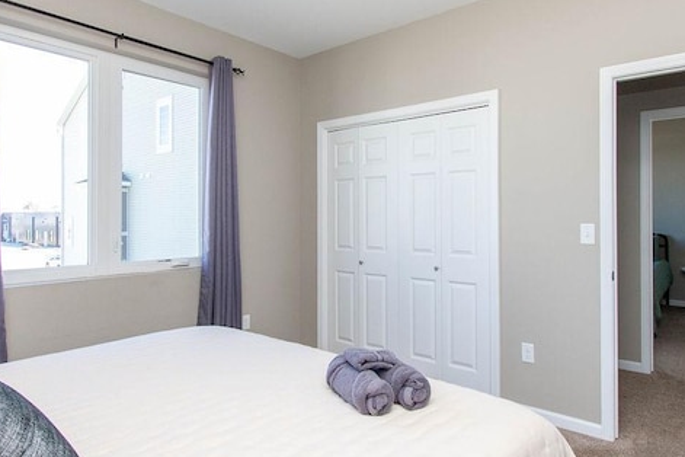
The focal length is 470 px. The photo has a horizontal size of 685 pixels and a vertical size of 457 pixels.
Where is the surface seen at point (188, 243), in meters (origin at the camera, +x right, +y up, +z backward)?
(-1.13, -0.11, -3.41)

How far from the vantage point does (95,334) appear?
112 inches

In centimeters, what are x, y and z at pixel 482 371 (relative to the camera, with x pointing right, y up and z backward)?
(93, -96, -325)

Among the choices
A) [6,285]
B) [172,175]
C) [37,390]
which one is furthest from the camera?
[172,175]

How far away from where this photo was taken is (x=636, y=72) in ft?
8.52

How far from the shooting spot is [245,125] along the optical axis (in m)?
3.73

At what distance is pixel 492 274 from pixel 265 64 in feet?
8.03

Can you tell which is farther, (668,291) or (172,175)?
(668,291)

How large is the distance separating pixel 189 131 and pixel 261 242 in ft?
3.43

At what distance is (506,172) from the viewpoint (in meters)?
3.09

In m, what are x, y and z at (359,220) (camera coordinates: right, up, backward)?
(0.14, 0.07, -3.87)

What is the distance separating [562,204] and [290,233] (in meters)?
2.18

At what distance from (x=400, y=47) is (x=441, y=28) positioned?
0.34 m

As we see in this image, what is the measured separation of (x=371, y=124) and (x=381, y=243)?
0.95m

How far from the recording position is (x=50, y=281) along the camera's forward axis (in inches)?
105

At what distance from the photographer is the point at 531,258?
3005mm

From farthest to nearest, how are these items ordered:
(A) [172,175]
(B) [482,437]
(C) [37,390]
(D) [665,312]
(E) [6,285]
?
(D) [665,312], (A) [172,175], (E) [6,285], (C) [37,390], (B) [482,437]

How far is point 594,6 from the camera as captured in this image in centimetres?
273

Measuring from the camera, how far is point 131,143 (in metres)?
3.08

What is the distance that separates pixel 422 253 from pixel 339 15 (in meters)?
1.82

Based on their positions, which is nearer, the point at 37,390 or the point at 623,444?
the point at 37,390

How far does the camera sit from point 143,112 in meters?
3.15

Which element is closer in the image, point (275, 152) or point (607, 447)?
point (607, 447)
